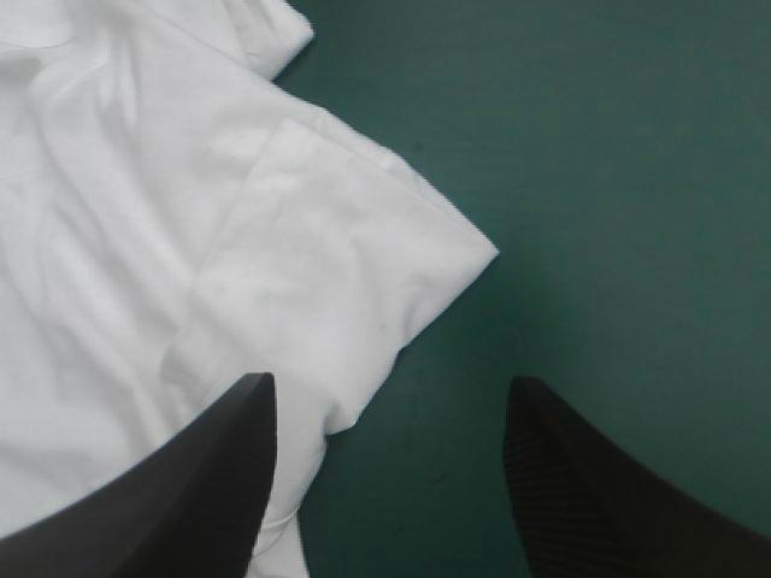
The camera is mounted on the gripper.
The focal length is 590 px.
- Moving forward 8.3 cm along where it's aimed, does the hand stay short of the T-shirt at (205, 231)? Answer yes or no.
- yes
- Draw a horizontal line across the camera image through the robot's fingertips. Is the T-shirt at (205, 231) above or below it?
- The T-shirt at (205, 231) appears above the robot's fingertips in the camera image.
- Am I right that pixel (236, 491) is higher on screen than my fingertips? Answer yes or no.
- No.
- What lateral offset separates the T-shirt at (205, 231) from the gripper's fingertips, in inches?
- Roughly 3.5 in left.
